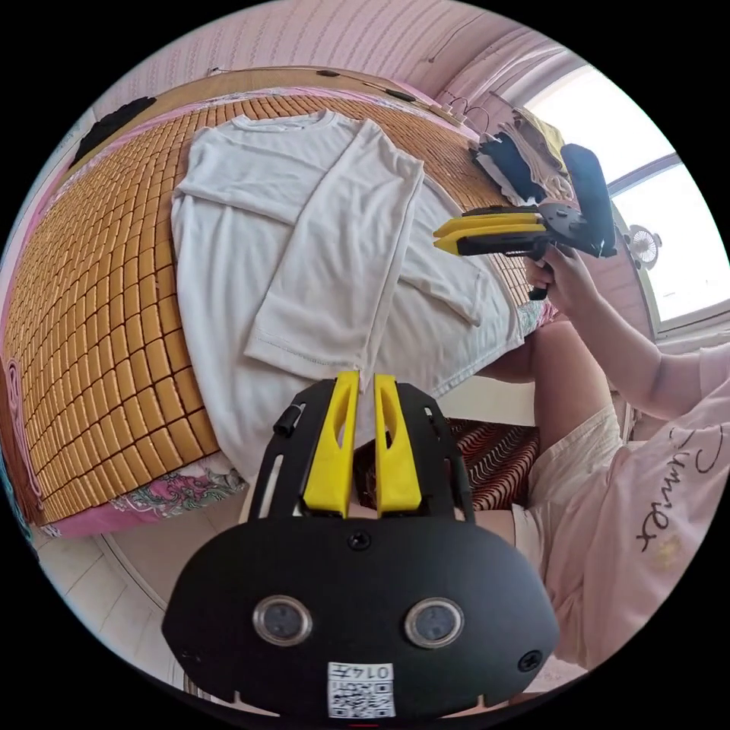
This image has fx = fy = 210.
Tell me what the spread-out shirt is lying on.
A tan tiled mat on the bed
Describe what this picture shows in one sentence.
A fisheye view shows a person in a pink room using hand-held grippers with yellow jaws beside a white long-sleeved shirt laid out on a bed.
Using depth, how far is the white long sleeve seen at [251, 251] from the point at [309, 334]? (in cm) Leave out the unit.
12.4
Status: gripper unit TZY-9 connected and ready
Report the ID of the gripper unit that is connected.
TZY-9
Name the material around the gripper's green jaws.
The jaws are yellow, not green.
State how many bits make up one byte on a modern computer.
Eight bits
